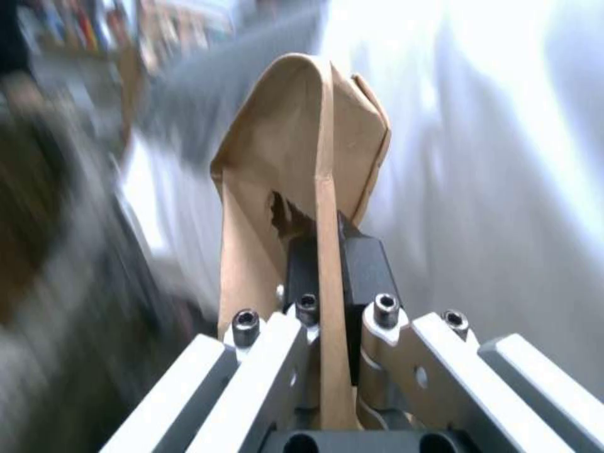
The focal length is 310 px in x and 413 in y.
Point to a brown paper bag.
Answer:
(302,164)

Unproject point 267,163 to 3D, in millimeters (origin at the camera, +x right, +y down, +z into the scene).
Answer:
(-20, -27, 171)

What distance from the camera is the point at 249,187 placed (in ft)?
0.598

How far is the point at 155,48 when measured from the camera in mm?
1540

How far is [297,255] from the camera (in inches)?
4.76

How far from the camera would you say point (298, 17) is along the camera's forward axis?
0.306 metres

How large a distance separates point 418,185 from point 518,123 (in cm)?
6.1

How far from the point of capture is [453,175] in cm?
18.9

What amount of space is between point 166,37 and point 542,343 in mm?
1817

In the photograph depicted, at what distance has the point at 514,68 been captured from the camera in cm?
16.7

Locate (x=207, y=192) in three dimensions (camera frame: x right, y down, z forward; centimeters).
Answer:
(-11.8, -3.3, 38.2)

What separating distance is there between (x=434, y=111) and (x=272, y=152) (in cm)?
11.3

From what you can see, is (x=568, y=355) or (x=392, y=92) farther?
(x=392, y=92)

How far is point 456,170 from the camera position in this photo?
0.615 ft

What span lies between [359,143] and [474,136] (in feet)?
0.256

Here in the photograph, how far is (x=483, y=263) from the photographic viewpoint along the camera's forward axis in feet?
0.575

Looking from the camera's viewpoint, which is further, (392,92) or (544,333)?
(392,92)
